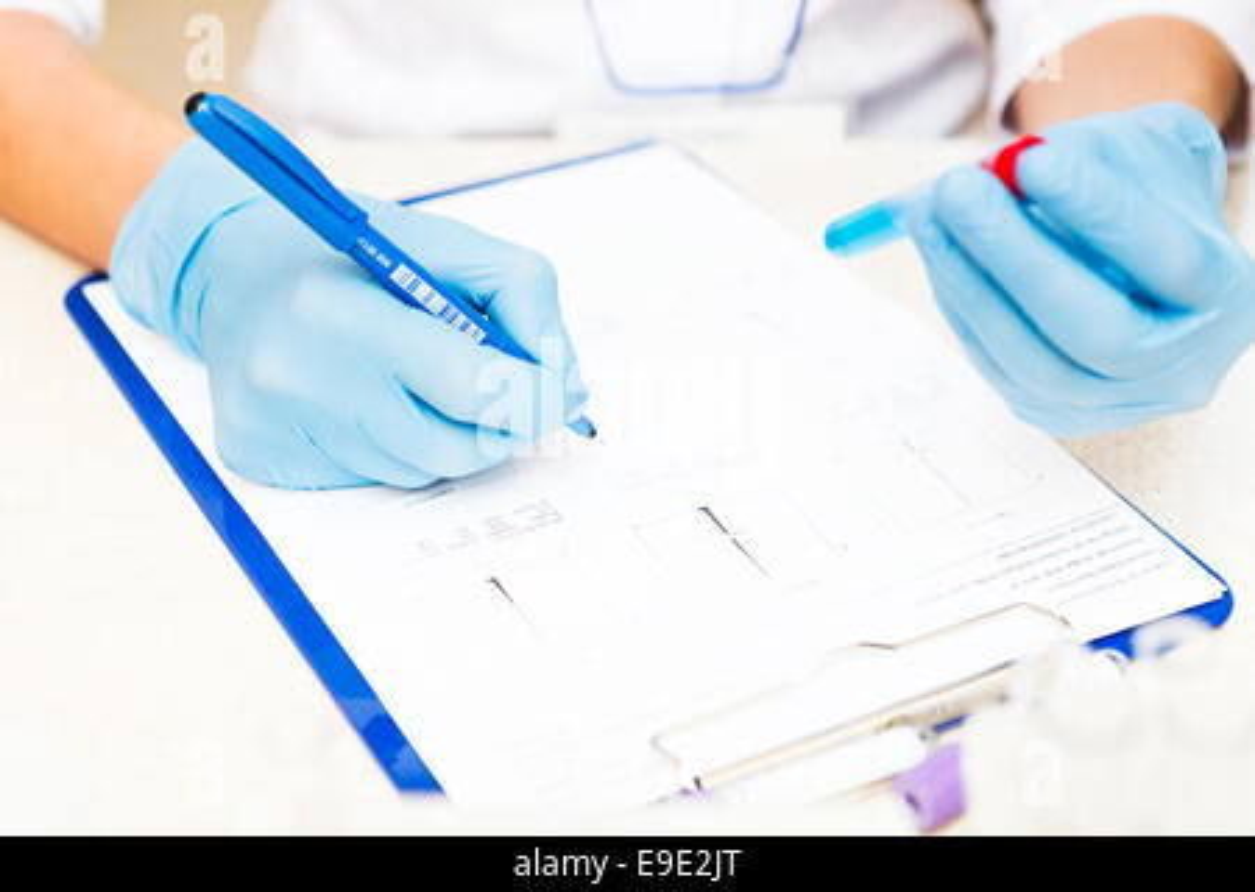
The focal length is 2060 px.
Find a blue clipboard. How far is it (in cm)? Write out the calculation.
Pixel: (291, 592)
Edges: (165, 458), (1228, 617)
Apparent span = sqrt((1228 - 165)**2 + (617 - 458)**2) = 1075 px
Actual span ~ 24.7 cm
Depth = focal length * actual span / apparent span = 2060 * 24.7 / 1075 = 47.3 cm
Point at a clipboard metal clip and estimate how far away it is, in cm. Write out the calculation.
Pixel: (863, 701)
Edges: (673, 762), (1069, 628)
Apparent span = sqrt((1069 - 673)**2 + (762 - 628)**2) = 418 px
Actual span ~ 9.1 cm
Depth = focal length * actual span / apparent span = 2060 * 9.1 / 418 = 44.8 cm
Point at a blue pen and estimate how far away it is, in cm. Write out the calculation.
Pixel: (338, 218)
Edges: (188, 98), (595, 433)
Apparent span = sqrt((595 - 188)**2 + (433 - 98)**2) = 527 px
Actual span ~ 12.2 cm
Depth = focal length * actual span / apparent span = 2060 * 12.2 / 527 = 47.7 cm
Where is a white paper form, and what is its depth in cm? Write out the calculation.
Pixel: (684, 500)
Edges: (274, 550), (1069, 458)
Apparent span = sqrt((1069 - 274)**2 + (550 - 458)**2) = 800 px
Actual span ~ 19.3 cm
Depth = focal length * actual span / apparent span = 2060 * 19.3 / 800 = 49.7 cm
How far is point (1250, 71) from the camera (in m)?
0.654
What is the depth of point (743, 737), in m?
0.439
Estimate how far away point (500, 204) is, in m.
0.634
